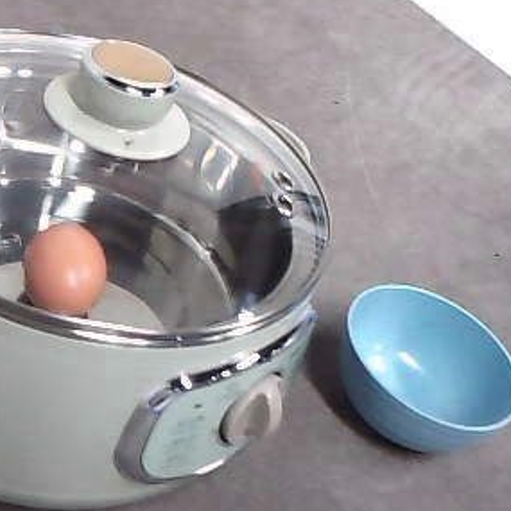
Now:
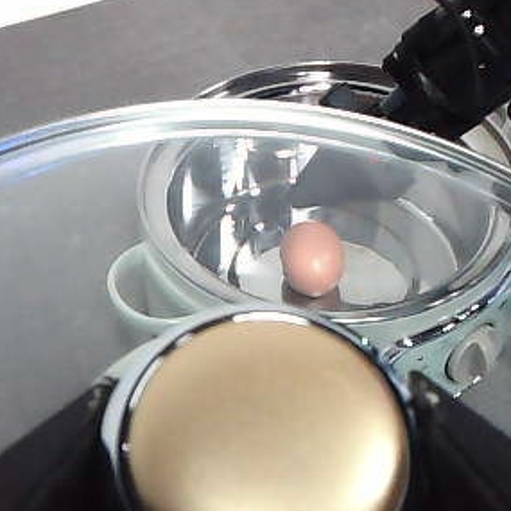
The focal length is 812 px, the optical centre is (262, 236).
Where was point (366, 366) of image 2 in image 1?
moved
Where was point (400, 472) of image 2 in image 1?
moved
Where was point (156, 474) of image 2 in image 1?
moved
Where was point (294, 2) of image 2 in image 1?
[66, 15]
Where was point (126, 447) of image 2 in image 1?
moved
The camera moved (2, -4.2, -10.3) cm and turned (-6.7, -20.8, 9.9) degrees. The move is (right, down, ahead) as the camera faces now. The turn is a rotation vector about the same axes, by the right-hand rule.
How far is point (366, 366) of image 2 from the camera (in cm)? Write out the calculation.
In image 1: it moved, so can't triangulate
Estimated depth ≈ 10.9 cm
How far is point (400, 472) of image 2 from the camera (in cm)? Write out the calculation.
In image 1: it moved, so can't triangulate
Estimated depth ≈ 10.2 cm
